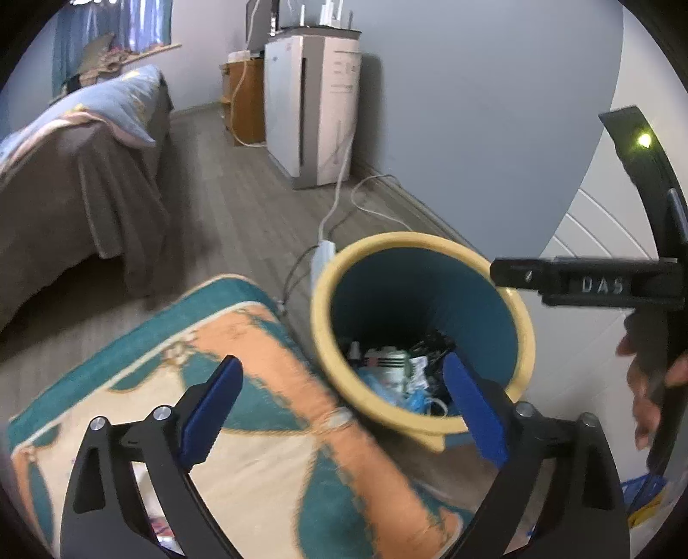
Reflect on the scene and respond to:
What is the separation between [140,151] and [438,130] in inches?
32.93

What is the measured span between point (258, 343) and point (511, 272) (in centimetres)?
22.9

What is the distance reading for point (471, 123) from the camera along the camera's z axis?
1.654 feet

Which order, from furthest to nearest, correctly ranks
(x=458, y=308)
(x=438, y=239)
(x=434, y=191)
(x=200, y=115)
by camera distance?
1. (x=200, y=115)
2. (x=434, y=191)
3. (x=458, y=308)
4. (x=438, y=239)

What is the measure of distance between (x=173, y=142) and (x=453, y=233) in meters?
1.832

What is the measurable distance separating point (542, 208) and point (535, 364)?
0.326 metres

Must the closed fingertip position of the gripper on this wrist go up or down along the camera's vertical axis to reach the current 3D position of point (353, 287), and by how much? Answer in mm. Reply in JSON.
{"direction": "up", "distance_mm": 30}

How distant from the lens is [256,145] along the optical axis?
4.054 feet

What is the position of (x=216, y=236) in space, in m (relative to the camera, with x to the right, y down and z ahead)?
(-0.383, -0.143, 0.717)

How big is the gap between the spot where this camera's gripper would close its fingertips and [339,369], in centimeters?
9.2

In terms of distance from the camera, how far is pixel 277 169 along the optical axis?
1.035 m

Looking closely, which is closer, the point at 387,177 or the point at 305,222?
the point at 305,222

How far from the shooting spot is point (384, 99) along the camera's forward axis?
714mm

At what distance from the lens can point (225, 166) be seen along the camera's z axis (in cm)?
105.3

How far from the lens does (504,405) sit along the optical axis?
69mm

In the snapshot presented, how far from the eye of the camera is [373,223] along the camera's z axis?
2.653 ft

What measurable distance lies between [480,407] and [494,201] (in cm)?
61.8

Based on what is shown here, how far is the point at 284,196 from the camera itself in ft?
2.888

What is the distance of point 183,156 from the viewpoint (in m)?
1.165

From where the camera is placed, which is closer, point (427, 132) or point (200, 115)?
point (427, 132)

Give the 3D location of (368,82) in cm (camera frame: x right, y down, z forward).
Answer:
(8.3, -71.1, 73.5)

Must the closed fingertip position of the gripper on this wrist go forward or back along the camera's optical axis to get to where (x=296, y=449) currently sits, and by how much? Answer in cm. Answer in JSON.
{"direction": "forward", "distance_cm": 5.6}

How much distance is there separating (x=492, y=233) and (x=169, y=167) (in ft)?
4.784

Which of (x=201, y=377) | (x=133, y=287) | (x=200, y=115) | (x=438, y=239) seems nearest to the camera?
(x=201, y=377)

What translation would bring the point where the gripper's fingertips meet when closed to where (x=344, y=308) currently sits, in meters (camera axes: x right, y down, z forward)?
(-0.001, -0.003, 0.208)

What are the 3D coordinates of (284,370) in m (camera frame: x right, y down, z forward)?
(-0.057, 0.081, 0.236)

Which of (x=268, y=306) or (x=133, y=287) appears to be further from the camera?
(x=133, y=287)
